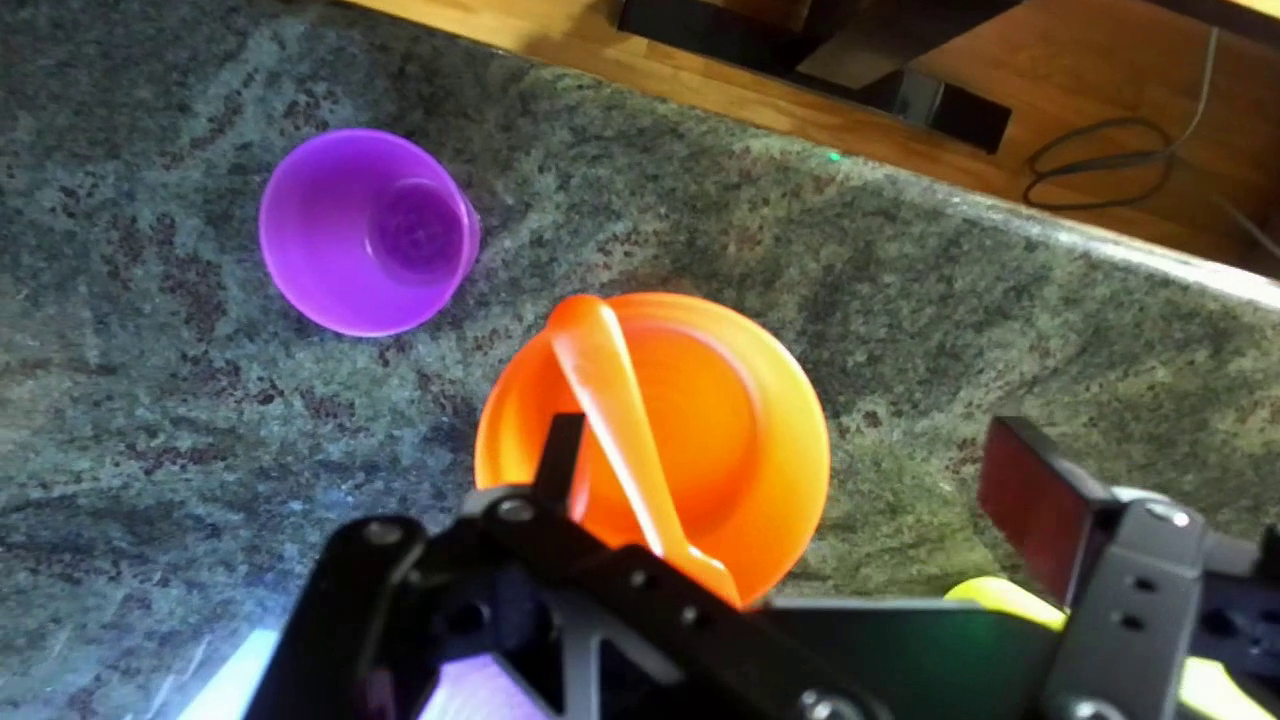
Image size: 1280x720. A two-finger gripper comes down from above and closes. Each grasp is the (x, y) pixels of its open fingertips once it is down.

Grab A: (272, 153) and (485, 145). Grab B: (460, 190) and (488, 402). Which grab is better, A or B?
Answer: A

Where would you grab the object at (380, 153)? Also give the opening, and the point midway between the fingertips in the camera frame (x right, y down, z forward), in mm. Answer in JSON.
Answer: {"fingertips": [[378, 120], [399, 342]], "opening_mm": 90, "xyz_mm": [-105, -53, 302]}

